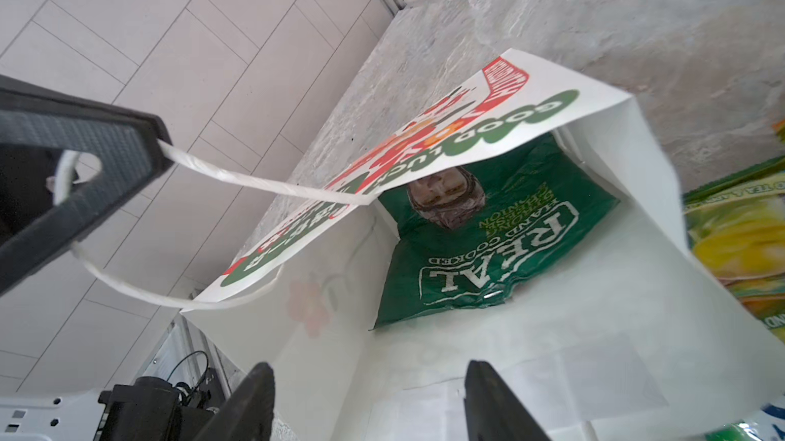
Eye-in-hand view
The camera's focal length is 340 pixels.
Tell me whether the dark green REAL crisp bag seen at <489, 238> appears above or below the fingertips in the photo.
Above

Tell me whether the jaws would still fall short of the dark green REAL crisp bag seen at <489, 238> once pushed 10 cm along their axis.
Yes

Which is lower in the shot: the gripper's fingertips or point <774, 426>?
Point <774, 426>

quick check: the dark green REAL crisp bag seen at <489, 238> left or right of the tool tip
Right

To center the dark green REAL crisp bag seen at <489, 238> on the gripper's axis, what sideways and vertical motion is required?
Right: 11.3 cm and down: 9.3 cm

